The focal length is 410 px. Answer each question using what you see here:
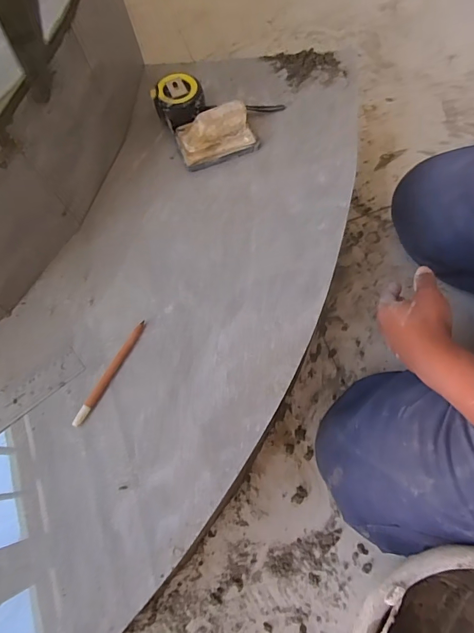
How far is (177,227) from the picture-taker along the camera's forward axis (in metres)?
0.526

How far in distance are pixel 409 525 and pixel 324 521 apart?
0.496 feet

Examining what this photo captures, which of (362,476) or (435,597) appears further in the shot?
(435,597)

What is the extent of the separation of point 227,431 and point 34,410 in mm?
213

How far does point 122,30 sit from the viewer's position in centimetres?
56.6

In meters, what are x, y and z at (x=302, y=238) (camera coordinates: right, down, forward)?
(0.083, -0.099, 0.515)

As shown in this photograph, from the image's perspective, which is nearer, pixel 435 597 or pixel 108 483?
pixel 108 483

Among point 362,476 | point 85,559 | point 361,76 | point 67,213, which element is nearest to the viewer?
point 85,559

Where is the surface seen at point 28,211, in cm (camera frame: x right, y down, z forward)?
(-23.3, -11.7, 45.3)

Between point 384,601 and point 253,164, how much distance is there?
0.519 meters

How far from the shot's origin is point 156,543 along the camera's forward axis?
397 mm

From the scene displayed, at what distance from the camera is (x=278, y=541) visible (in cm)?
55.9

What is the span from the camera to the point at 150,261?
508 mm

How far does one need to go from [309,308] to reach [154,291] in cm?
18.8

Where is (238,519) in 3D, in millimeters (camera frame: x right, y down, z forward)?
(2, 285, 573)

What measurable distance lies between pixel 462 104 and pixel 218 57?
1.777ft

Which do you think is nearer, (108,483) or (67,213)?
(108,483)

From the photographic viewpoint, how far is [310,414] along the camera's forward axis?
620 mm

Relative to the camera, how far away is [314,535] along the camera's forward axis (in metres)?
0.557

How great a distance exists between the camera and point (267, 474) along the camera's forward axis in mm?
592

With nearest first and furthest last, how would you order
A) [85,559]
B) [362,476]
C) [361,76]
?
[85,559] < [362,476] < [361,76]

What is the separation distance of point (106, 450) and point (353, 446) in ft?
0.901

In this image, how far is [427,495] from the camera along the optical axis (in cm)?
40.4
